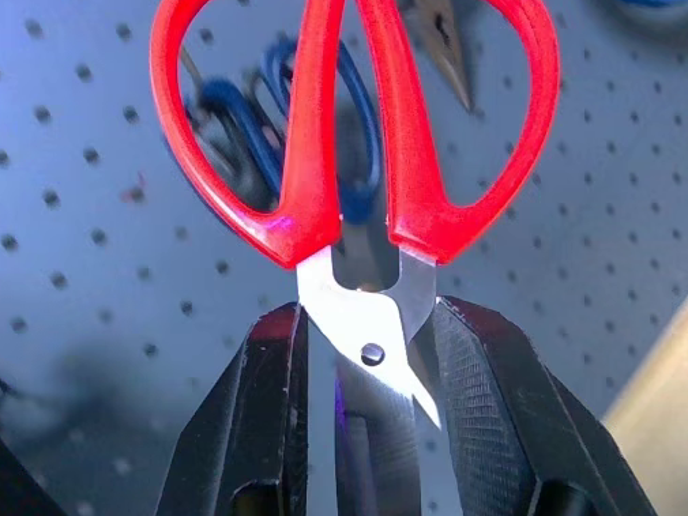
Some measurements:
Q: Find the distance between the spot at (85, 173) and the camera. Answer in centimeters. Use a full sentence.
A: The distance from the camera to the spot at (85, 173) is 22.6 centimeters.
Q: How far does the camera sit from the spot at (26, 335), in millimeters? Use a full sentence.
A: Seen from the camera, the spot at (26, 335) lies at a depth of 222 millimeters.
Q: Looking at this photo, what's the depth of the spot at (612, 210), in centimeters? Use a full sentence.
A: From the viewpoint of this photo, the spot at (612, 210) is 31.4 centimeters away.
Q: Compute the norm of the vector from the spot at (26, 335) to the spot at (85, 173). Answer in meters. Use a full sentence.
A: The estimated distance from the spot at (85, 173) to the spot at (26, 335) is 0.074 meters.
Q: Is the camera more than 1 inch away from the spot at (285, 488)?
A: Yes.
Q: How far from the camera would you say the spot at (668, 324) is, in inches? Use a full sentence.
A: From the lens, the spot at (668, 324) is about 13.1 inches away.
